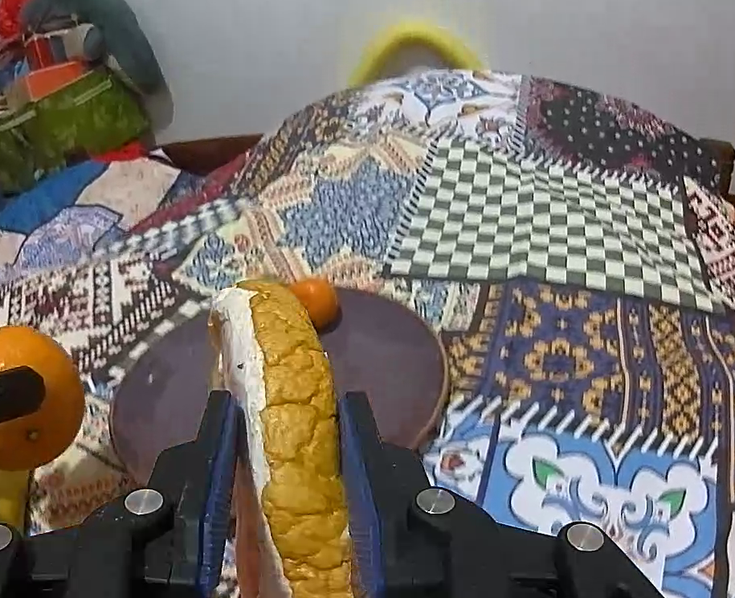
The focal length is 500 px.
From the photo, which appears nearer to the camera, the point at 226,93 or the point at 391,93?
the point at 391,93

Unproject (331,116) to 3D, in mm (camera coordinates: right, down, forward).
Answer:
(-39, -222, 578)

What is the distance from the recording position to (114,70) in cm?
138.5

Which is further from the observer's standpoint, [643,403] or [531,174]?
[531,174]

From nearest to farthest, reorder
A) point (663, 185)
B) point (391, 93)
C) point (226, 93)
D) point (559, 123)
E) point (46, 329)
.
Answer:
1. point (46, 329)
2. point (663, 185)
3. point (559, 123)
4. point (391, 93)
5. point (226, 93)

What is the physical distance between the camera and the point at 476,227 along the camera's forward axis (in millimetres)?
399

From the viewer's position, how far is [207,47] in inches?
54.90

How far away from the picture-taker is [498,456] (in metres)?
0.226

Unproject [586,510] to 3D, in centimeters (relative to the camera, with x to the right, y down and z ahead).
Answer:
(10.4, 9.5, 19.8)

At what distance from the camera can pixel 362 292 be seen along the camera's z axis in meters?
0.336

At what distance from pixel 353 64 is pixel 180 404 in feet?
4.294

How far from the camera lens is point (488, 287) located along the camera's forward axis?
0.339 m

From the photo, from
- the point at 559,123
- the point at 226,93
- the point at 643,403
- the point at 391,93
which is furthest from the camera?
the point at 226,93

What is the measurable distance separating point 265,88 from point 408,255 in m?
1.303

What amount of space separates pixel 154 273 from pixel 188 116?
1.427 metres

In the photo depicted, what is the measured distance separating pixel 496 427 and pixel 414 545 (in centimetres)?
17.9

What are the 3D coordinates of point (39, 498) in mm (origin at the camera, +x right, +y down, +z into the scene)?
(-181, 117, 222)

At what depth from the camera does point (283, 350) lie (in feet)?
0.375

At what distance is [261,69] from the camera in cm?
142.0

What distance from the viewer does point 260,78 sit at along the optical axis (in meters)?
1.440

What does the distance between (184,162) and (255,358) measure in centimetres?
96.7

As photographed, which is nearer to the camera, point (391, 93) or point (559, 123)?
point (559, 123)

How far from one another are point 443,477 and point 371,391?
0.069m
